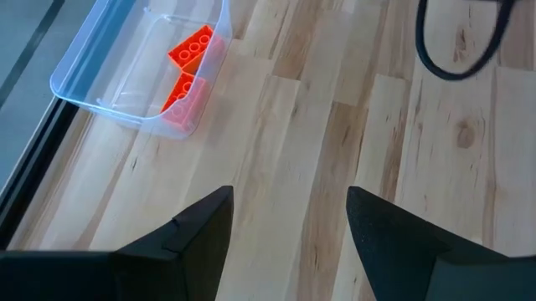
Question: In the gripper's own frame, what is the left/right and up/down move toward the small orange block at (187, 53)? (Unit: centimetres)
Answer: 11.4 centimetres to the left / 5.7 centimetres up.

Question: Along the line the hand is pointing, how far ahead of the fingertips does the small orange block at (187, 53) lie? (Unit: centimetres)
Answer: About 26.2 centimetres.

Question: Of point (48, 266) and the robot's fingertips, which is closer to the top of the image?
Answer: The robot's fingertips.

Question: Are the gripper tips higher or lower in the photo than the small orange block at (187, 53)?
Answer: Lower.

